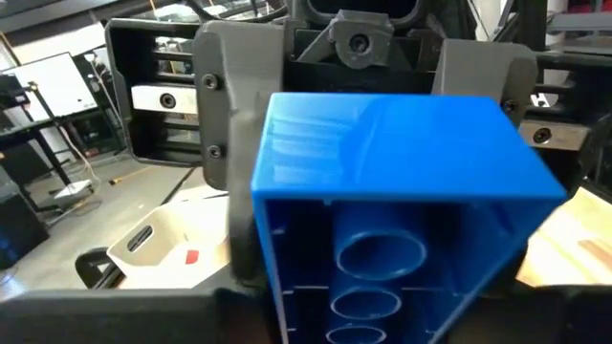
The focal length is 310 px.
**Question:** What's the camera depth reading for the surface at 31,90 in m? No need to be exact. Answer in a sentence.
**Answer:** Measured from the camera, the surface at 31,90 is 3.4 m away.

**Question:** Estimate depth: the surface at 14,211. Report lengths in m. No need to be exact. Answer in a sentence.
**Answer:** The camera's distance to the surface at 14,211 comes out to 2.8 m.

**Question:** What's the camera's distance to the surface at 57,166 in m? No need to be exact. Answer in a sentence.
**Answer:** The camera is separated from the surface at 57,166 by 3.7 m.

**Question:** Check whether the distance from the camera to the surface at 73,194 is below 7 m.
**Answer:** Yes

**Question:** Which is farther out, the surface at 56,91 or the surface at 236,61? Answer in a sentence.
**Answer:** Given the surface at 56,91 and the surface at 236,61, the farther one from the lens is the surface at 56,91.

